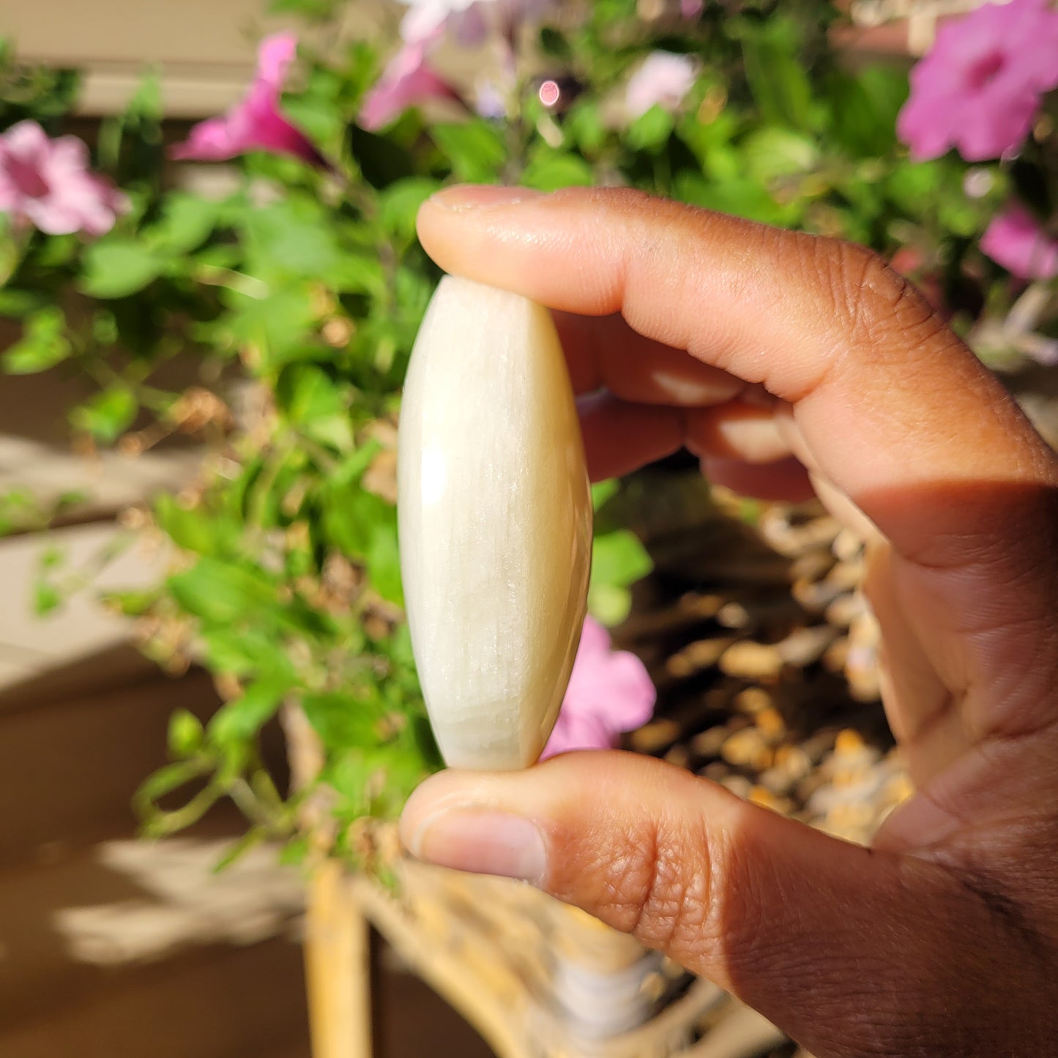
wondering how long the moonstone palm stone seen at (x=491, y=522) is
Answer: 6.4 cm
I'm about to grab the moonstone palm stone seen at (x=491, y=522). How wide is it?
Answer: 2.5 cm
